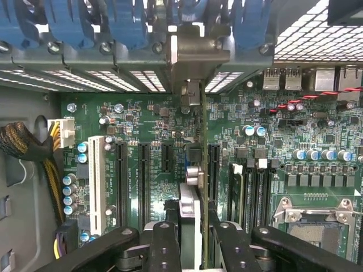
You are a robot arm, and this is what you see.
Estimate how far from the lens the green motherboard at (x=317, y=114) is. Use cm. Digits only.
19
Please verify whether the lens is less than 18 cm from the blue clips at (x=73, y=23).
Yes
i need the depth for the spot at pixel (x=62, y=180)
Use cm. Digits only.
20
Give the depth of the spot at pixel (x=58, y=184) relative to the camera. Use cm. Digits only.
19
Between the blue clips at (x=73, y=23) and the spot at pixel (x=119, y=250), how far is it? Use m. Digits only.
0.08
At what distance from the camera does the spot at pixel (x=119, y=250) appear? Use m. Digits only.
0.09
